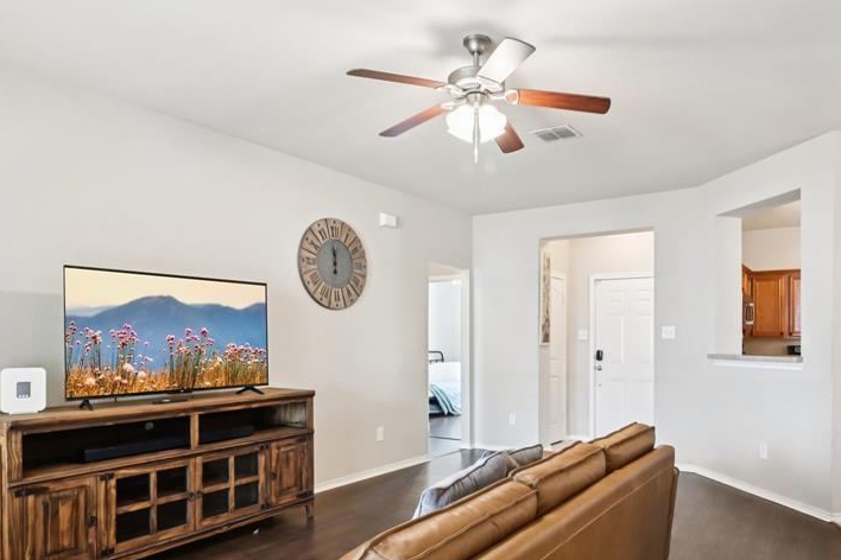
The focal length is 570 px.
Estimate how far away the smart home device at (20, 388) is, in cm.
303.4
